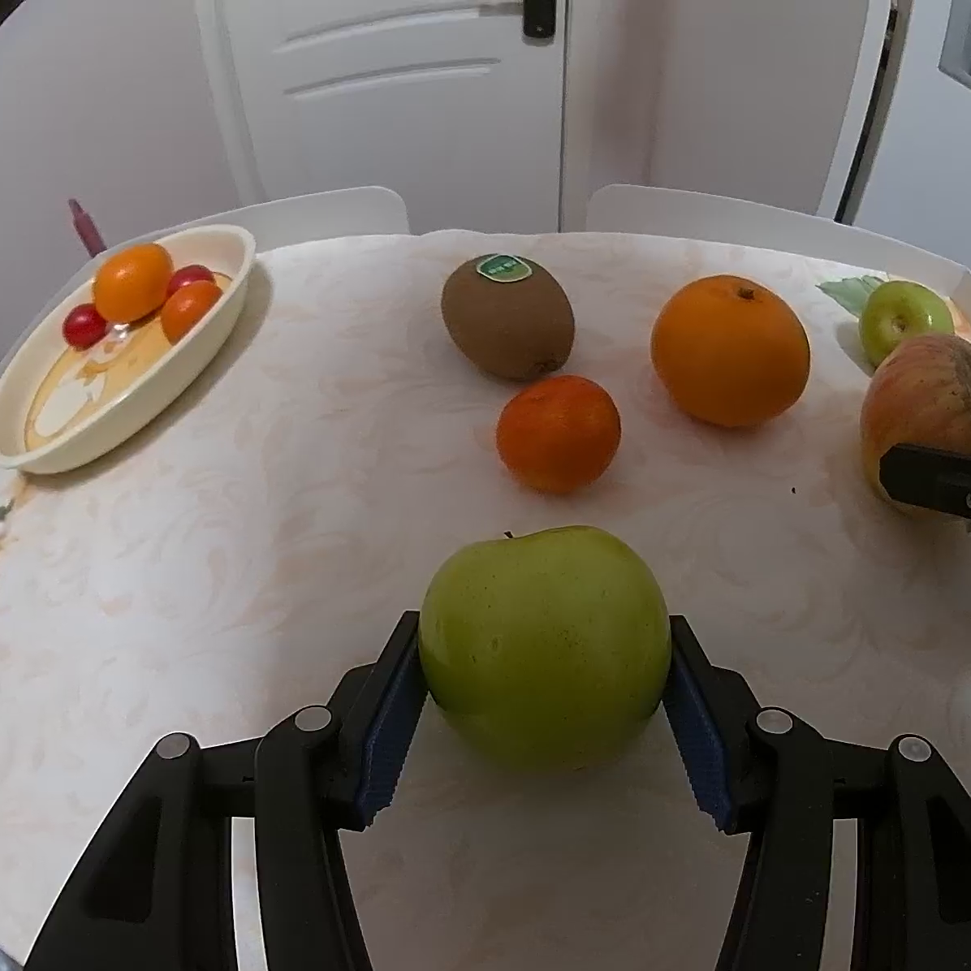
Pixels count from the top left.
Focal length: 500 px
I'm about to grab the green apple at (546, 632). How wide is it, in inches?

Best guess: 1.9 in.

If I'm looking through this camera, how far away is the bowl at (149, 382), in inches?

Close to 6.0 in.

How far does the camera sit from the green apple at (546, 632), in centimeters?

The depth is 8.6 cm.

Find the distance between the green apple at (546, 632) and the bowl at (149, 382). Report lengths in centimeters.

Roughly 18.5 cm in a straight line.

